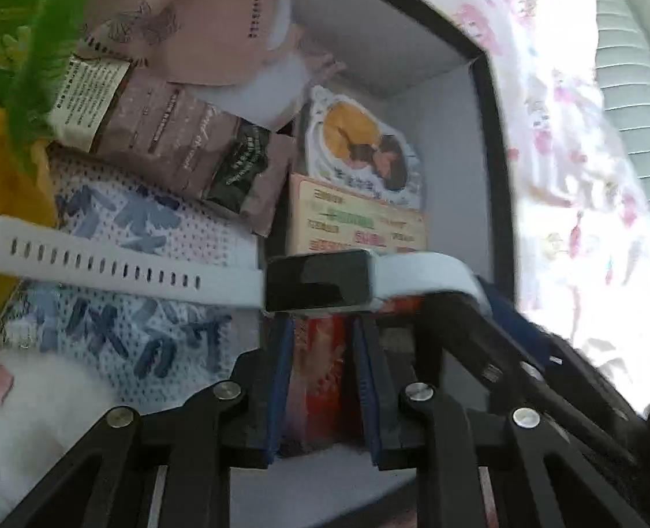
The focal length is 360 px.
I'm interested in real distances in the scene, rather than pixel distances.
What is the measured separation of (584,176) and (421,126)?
1.139 ft

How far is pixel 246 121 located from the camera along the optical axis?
0.482 feet

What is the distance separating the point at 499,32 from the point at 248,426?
1.835 ft

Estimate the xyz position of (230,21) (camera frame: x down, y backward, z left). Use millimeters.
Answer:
(-112, -133, 45)

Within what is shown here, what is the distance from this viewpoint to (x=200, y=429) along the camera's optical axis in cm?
6.6

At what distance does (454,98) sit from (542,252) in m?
0.255

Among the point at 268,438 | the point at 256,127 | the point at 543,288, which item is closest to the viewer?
the point at 268,438

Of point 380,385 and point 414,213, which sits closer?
point 380,385

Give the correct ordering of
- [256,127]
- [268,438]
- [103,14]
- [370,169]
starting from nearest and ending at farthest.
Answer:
[268,438] → [103,14] → [256,127] → [370,169]

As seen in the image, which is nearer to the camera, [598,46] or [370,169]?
[370,169]

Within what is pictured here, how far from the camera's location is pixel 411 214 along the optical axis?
0.698 ft

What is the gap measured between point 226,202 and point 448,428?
12.3 cm

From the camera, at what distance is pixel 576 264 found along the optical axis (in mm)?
373

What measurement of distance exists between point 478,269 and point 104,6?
0.225m

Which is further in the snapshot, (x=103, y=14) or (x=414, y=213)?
(x=414, y=213)

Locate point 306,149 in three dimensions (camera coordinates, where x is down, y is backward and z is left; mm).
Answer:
(-57, -169, 9)

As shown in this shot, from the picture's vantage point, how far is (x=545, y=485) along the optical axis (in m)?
0.049

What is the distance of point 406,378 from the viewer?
0.088 metres

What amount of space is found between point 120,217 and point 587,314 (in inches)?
20.18

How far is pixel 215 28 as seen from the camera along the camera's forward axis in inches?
5.12

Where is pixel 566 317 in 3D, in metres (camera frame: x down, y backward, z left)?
(0.073, -0.365, -0.300)

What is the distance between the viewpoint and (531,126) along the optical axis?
37.7 cm

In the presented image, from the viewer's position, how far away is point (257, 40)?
0.146 metres
